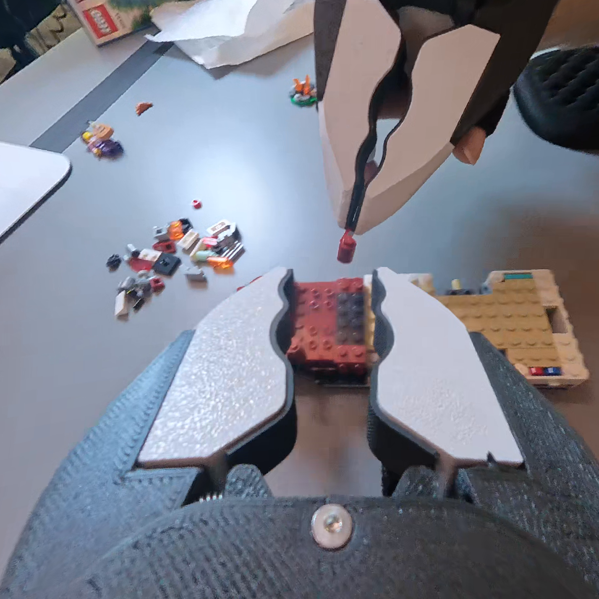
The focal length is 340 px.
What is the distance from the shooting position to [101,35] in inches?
19.04

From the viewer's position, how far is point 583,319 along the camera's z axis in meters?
0.181

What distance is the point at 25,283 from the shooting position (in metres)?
0.281

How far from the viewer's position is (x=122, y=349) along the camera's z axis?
23.4 centimetres

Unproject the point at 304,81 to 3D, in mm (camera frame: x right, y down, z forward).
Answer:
(9, -234, 361)

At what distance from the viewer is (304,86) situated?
0.335 m

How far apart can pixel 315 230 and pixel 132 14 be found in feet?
1.545

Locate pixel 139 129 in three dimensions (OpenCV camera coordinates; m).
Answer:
(-0.160, -0.175, 0.367)

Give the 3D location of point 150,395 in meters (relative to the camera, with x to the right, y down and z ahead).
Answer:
(-0.032, 0.021, 0.079)

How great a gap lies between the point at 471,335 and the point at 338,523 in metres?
0.060

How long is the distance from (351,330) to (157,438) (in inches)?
4.92

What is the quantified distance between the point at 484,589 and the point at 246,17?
46.6 centimetres

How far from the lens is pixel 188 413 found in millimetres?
74

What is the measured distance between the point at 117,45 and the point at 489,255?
55.9 cm

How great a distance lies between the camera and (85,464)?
6.6cm

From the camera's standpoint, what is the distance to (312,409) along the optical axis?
189 mm

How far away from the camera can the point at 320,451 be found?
0.582ft

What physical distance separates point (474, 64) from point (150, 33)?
535mm
